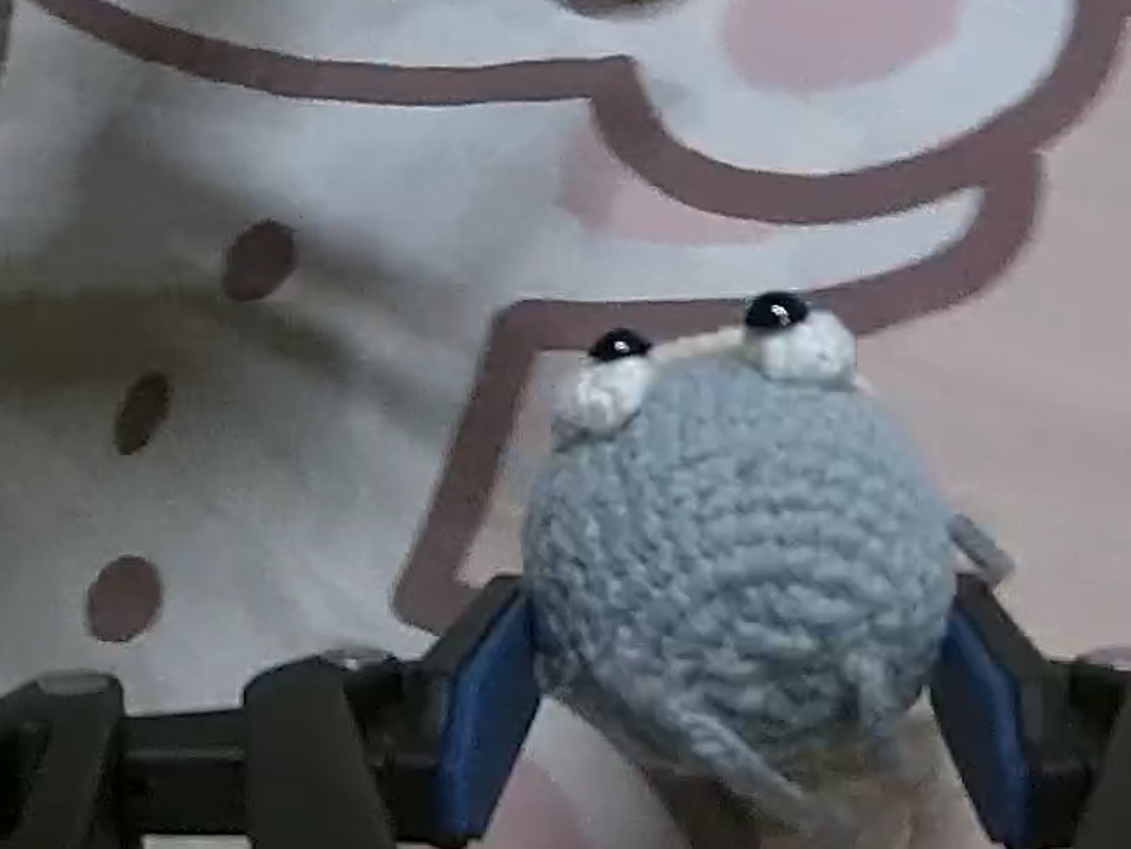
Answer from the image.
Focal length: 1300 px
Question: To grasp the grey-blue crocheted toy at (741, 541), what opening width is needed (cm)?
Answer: 4.4cm

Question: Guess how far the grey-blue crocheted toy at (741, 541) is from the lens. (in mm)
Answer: 115mm

